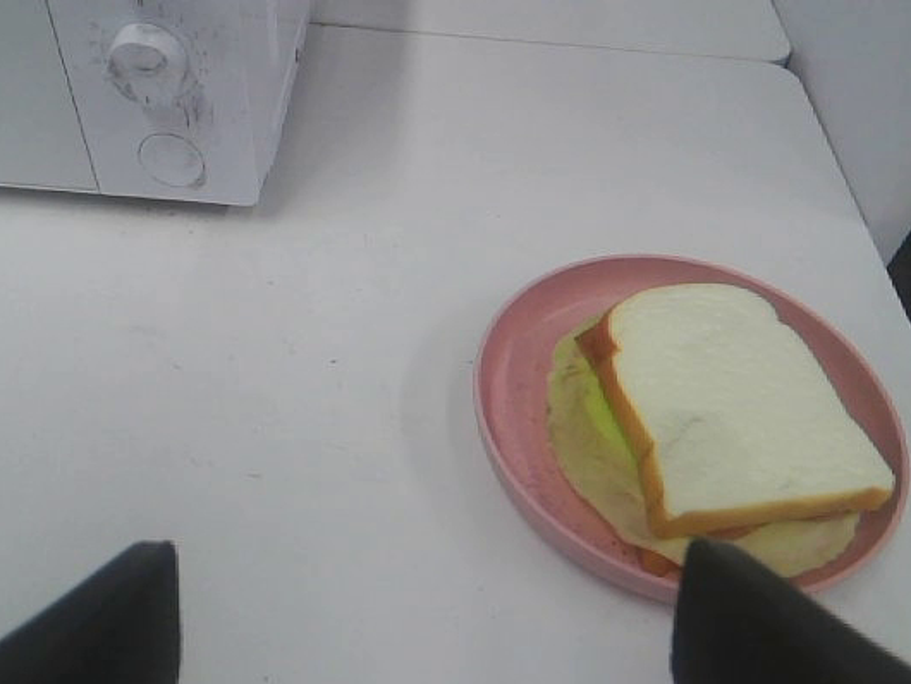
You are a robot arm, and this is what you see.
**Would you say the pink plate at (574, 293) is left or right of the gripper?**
right

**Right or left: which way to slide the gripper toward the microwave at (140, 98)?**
left

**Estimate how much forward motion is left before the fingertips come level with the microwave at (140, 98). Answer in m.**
0.363 m

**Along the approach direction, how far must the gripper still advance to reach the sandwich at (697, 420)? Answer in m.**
0.251 m

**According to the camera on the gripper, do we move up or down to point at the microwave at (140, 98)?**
up

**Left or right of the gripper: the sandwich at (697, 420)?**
right

